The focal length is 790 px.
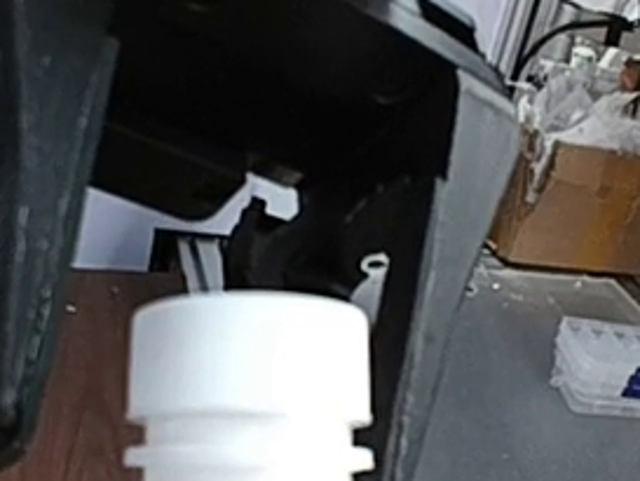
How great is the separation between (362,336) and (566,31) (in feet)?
2.48

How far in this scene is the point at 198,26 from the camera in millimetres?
132

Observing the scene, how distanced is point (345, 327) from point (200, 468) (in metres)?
0.02

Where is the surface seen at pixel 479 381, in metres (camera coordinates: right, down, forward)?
(0.142, 0.122, 0.681)

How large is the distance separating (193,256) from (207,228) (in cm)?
4.2

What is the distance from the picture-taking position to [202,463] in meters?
0.08

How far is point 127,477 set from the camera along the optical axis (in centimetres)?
48.7

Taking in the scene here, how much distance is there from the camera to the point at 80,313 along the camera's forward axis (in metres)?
0.64

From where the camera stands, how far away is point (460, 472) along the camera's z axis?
566 millimetres

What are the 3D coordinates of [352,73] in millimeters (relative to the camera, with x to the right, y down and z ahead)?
(6, -31, 144)

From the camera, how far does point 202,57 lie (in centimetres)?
14.4

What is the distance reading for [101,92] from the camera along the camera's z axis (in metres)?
0.10

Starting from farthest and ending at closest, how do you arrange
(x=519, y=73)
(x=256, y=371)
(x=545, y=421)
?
(x=519, y=73) > (x=545, y=421) > (x=256, y=371)

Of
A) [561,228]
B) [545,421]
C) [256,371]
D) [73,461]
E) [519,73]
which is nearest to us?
[256,371]

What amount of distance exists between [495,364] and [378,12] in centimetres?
61.5

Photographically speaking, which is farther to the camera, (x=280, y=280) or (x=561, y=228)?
(x=561, y=228)

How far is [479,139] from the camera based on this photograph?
14.2 centimetres

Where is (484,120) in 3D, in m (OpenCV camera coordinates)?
(0.031, -0.022, 0.144)

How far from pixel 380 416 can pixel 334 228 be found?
0.05m

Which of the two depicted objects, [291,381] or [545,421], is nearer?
[291,381]

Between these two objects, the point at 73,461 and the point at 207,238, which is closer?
the point at 73,461

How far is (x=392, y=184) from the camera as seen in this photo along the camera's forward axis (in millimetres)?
149
